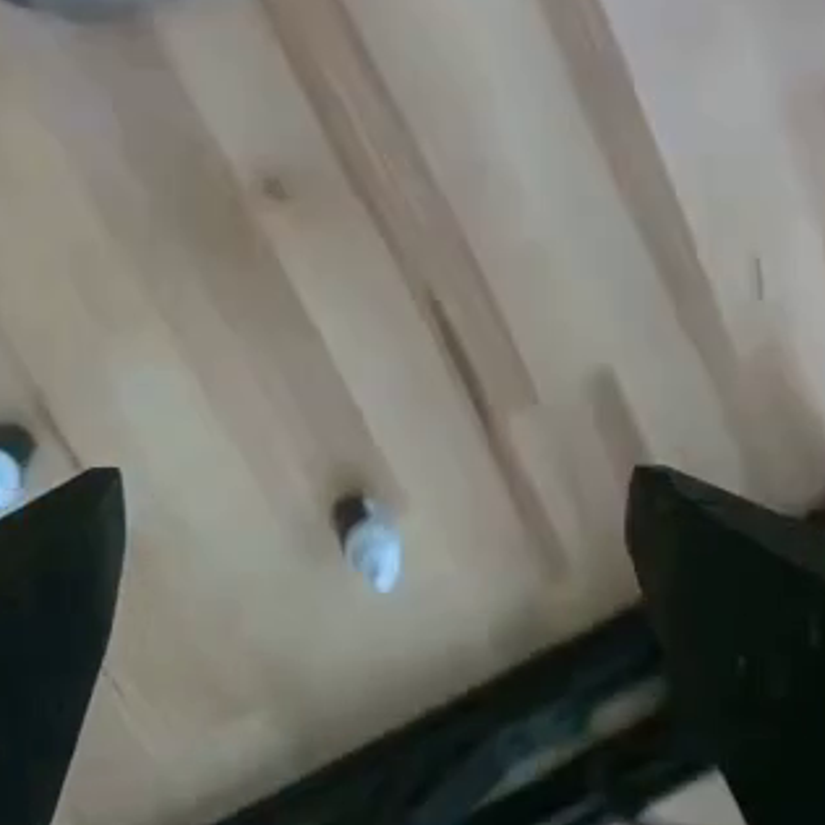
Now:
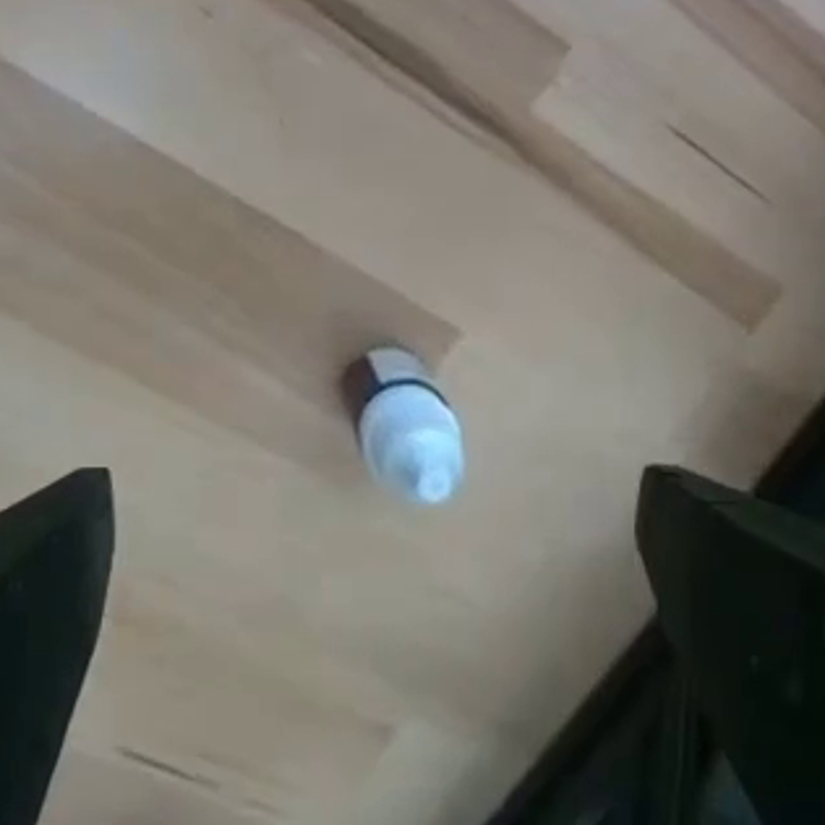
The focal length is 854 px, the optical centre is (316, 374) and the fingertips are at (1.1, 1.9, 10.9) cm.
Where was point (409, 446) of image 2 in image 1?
[377, 557]
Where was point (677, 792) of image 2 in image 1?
[387, 819]
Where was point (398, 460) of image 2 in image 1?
[369, 562]
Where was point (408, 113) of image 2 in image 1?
[449, 390]
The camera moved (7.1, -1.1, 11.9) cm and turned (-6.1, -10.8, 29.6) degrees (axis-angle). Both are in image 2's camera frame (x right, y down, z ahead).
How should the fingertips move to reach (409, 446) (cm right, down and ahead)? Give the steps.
Match in image 1: (377, 557)
Lens distortion: small
Without the rotation = (377, 557) rotated by (6.1, 10.8, -29.6) degrees = (597, 376)
Parallax in x = 597 - 409 = 188 px
Pixels from centre = 597 - 316 = 281 px
Depth = (focal length · move right - pixels from centre · move ahead) / parallax = (854 · 7.1 - 281 · 11.9) / 188 = (6063.4 - 3343.9) / 188 = 2719.5 / 188 = 14.5 cm
Right of the camera = (x - centre x) · depth / focal length = (409 - 316) · 14.5 / 854 = 1.6 cm
Down from the camera = (y - centre y) · depth / focal length = (446 - 374) · 14.5 / 854 = 1.2 cm
From the fingertips = (right, down, depth) - fingertips = (1.6, 1.2, 14.5) - (1.1, 1.9, 10.9) = (0.5, -0.7, 3.6) cm
Would the fingertips close on that exact spot? no
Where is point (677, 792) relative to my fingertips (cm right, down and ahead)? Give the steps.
Match in image 1: (387, 819)
Lens distortion: small
Without the rotation = (387, 819) rotated by (6.1, 10.8, -29.6) degrees = (734, 601)
Parallax in y = 601 - 792 = -191 px
Pixels from centre = 601 - 374 = 227 px
Depth = (focal length · move down - pixels from centre · move ahead) / parallax = (854 · (-1.1) - 227 · 11.9) / (-191) = (-939.4 - 2701.3) / (-191) = -3640.7 / (-191) = 19.1 cm
Right of the camera ≈ 8.2 cm
Down from the camera ≈ 9.5 cm
From the fingertips = (right, down, depth) - fingertips = (8.2, 9.5, 19.1) - (1.1, 1.9, 10.9) = (7.1, 7.6, 8.2) cm
Would the fingertips close on that exact spot? no
